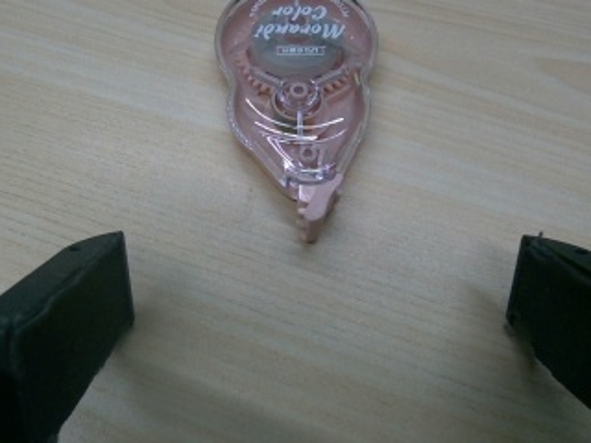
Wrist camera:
Input: Quick one: depth of point [571, 373], in meters?
Output: ~0.072 m
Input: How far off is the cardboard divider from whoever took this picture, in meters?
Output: not in the image
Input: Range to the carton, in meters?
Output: not visible
